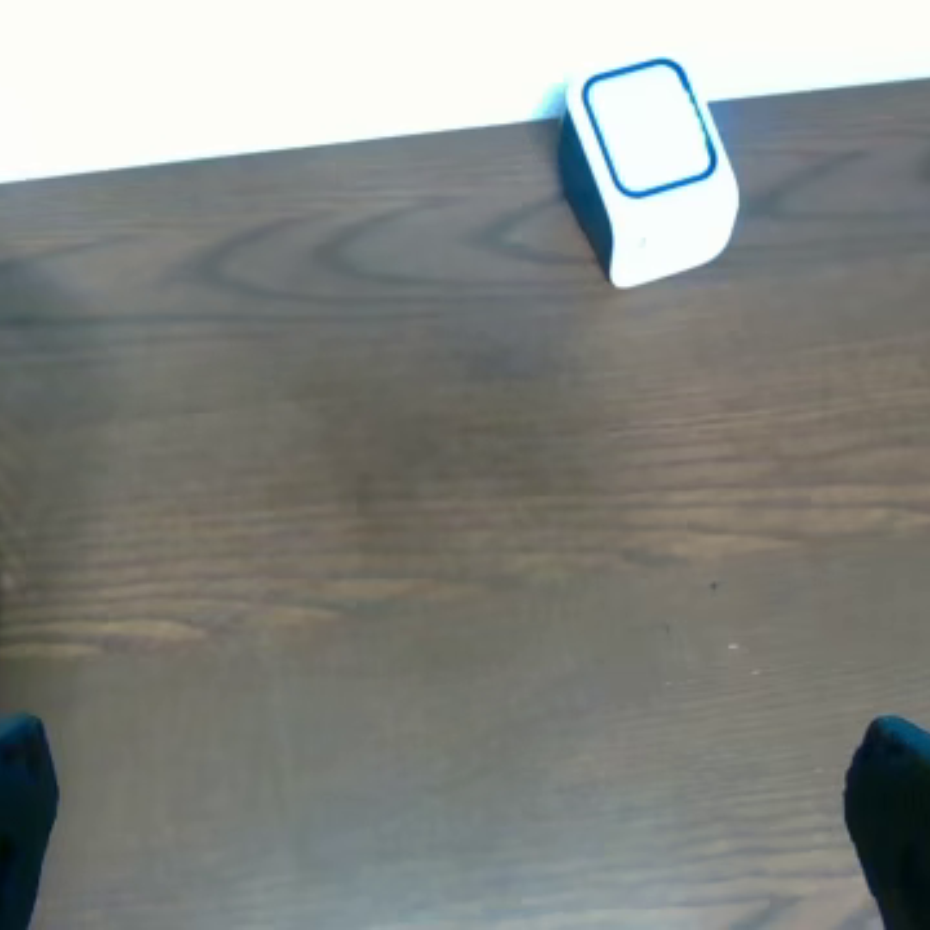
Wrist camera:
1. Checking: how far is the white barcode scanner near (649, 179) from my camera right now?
It's 20.6 in away.
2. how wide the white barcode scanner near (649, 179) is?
Best guess: 4.0 in.
